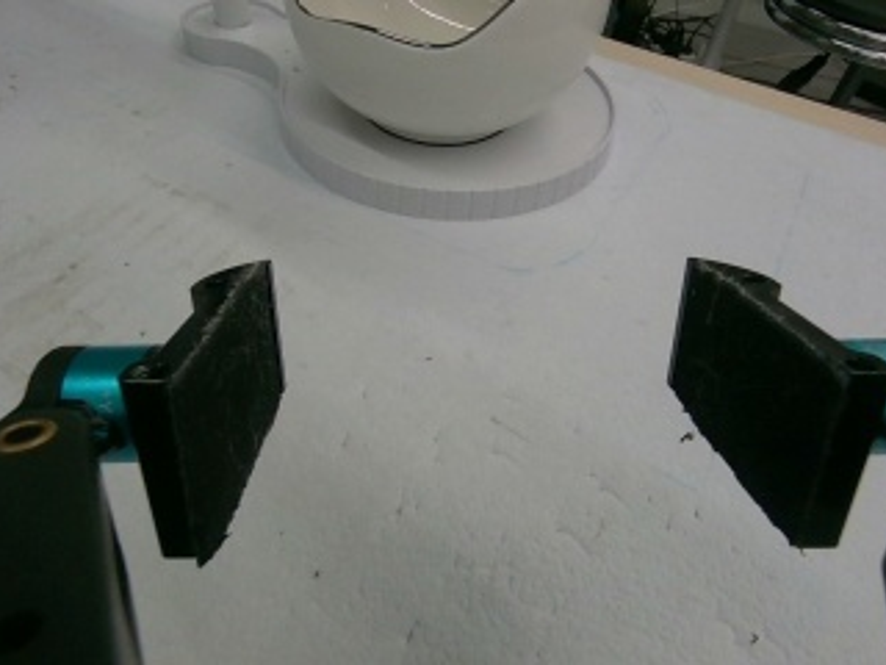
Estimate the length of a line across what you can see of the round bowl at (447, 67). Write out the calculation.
True span ≈ 10.9 cm
Edges: (314, 72), (580, 72)
Span in the image = 580 − 314 = 266 px
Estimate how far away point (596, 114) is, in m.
0.298
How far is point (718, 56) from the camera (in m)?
1.577
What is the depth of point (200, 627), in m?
0.149
